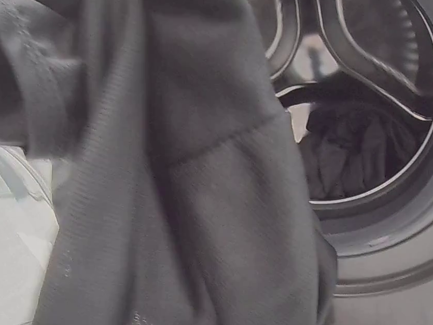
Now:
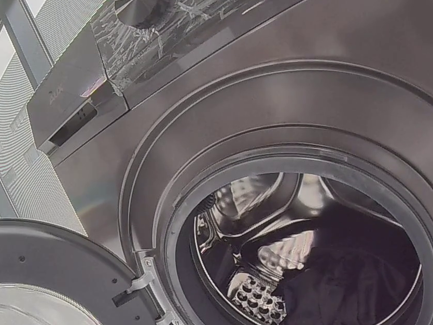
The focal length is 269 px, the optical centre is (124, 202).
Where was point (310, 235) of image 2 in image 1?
[308, 107]
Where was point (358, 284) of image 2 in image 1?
[362, 145]
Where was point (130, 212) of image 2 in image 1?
hidden
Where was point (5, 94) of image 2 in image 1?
out of view
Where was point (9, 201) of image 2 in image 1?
out of view
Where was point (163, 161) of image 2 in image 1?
out of view
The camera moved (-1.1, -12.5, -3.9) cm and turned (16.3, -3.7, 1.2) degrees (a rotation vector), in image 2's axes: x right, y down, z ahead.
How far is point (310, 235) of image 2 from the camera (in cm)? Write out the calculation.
Same point in image 1: (308, 107)
Lens distortion: too large to triangulate
Estimated depth: about 46.4 cm
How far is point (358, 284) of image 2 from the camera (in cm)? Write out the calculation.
Same point in image 1: (362, 145)
Lens distortion: too large to triangulate
Estimated depth: about 30.9 cm
